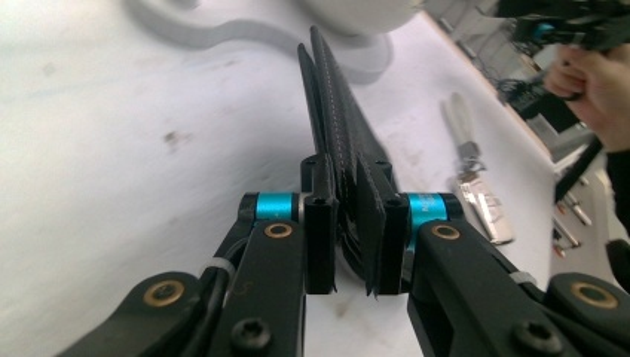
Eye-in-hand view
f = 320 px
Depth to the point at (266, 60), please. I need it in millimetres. 232 mm.
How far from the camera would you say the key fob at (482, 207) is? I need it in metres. 0.261 m.
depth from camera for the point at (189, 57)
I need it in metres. 0.193 m.
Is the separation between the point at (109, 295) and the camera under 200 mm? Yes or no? Yes.
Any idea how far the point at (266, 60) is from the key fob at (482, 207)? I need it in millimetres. 204 mm.
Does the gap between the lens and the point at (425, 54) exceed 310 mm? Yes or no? Yes.
